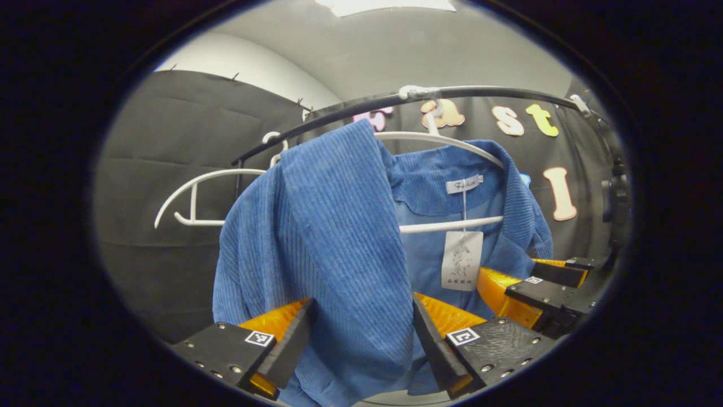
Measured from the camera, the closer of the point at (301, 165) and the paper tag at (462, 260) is the point at (301, 165).
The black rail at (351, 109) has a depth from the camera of 9.0 in.
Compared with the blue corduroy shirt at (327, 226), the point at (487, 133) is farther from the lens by 20.6 in.
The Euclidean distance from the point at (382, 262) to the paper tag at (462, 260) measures 5.2 in.
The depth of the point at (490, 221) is 6.5 in.
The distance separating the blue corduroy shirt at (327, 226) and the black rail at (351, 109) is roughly 8.3 in.
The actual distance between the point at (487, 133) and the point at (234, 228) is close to 37.4 in.
